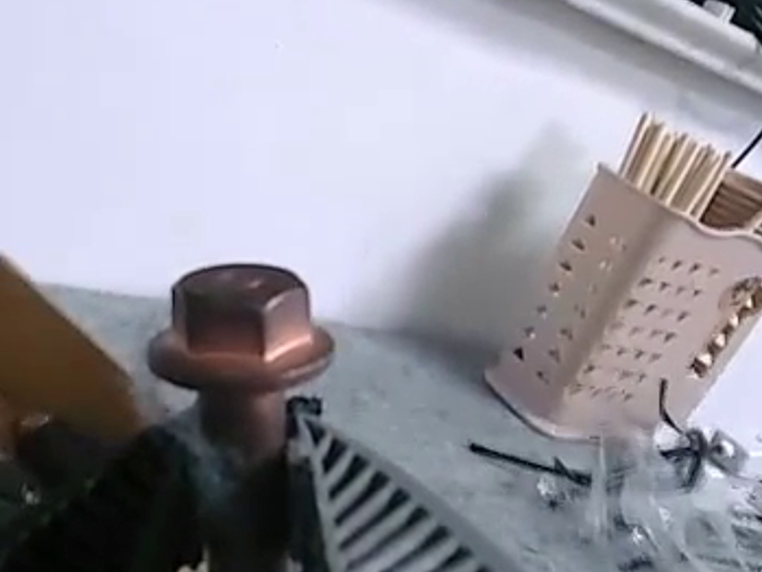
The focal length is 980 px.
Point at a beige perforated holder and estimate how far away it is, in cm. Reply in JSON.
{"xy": [651, 298], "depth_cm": 57.4}
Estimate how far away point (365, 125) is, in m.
0.567
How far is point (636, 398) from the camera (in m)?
0.619
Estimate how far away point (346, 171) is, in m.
0.578
